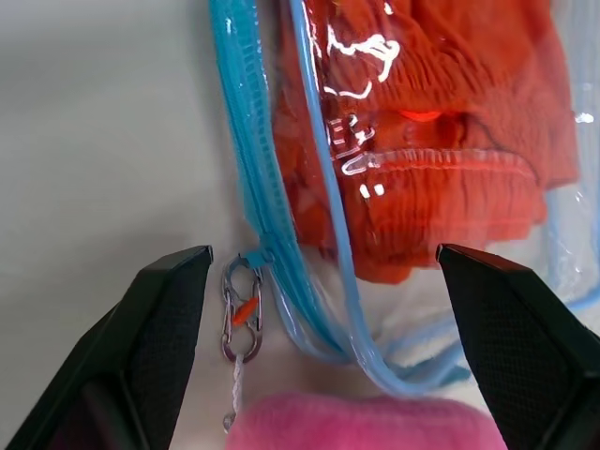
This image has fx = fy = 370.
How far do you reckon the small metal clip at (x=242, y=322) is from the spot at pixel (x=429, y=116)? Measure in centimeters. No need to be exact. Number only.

9

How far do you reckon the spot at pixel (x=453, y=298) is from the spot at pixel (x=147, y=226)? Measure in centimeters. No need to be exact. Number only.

9

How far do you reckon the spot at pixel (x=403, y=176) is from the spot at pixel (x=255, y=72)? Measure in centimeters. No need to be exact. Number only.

5

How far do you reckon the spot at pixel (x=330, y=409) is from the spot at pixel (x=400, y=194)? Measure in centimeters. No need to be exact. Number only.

7

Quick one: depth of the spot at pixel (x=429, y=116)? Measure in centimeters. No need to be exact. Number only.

12

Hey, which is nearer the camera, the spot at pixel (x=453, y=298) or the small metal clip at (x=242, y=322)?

spot at pixel (x=453, y=298)

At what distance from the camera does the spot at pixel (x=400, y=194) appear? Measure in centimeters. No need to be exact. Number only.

12

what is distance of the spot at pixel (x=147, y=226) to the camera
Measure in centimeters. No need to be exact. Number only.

11

